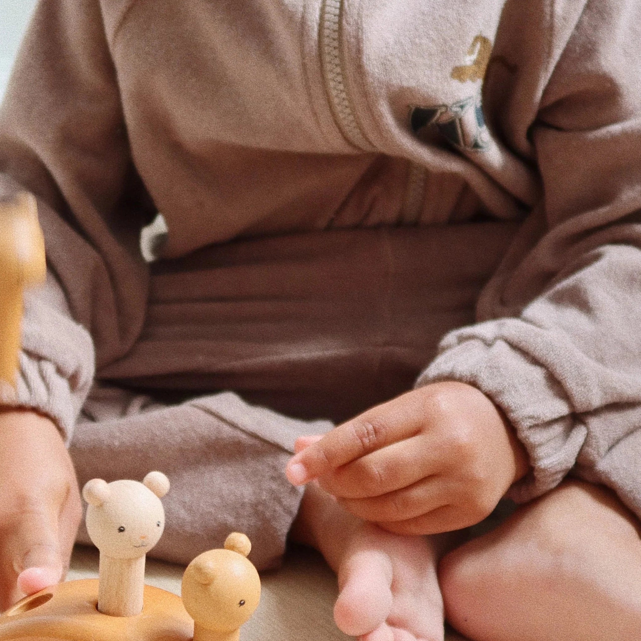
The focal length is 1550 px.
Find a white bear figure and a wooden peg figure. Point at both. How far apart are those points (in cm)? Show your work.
White bear figure: at (125, 536), depth ≈ 58.4 cm
Wooden peg figure: at (2, 287), depth ≈ 58.5 cm
Offset in the image plane ≈ 10.5 cm
Depth offset = 58.5 - 58.4 = 0.1 cm
Total distance = √(offset in the image plane² + depth offset²) = √(10.5² + 0.1²) = 10.5 cm
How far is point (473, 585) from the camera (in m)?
0.769
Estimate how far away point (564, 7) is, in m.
0.828
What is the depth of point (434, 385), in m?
0.763
